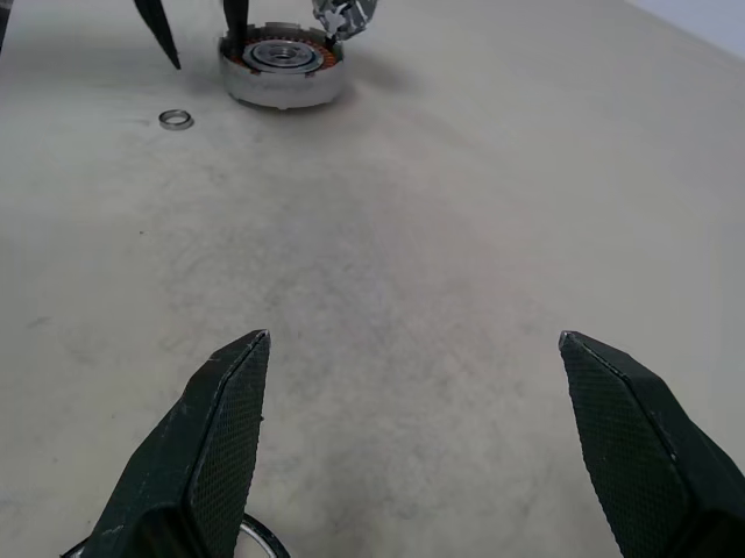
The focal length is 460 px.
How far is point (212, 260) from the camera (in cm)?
20.0
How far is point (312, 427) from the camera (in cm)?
15.3
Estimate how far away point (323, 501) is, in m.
0.137
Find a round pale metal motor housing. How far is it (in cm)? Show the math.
Position in the image: (288, 69)
Edges: (220, 66), (343, 66)
Size in pixels = 343 - 220 = 123 px
True size ≈ 8.1 cm
Depth = focal length · true size / size in pixels = 460 · 8.1 / 123 = 30.3 cm
